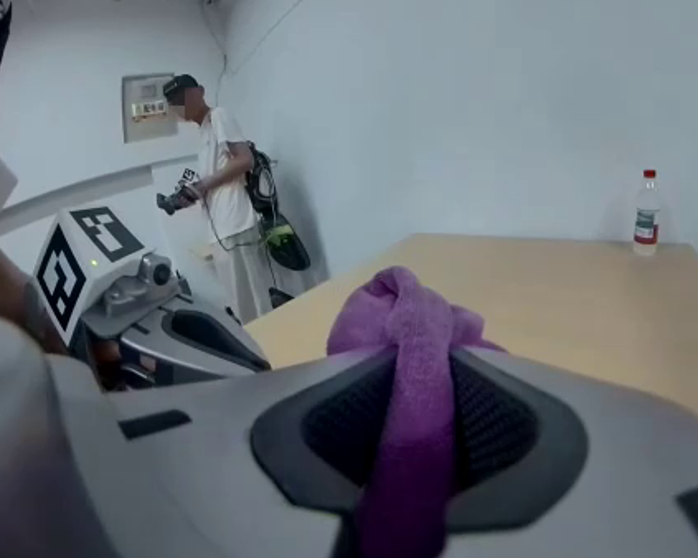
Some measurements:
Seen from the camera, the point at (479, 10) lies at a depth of 430 millimetres.
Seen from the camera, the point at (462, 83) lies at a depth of 604 millimetres.
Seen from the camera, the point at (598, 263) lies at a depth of 425 millimetres.
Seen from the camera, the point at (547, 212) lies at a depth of 602 millimetres.
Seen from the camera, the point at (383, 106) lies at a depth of 876 millimetres.
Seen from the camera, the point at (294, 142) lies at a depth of 1434 millimetres.
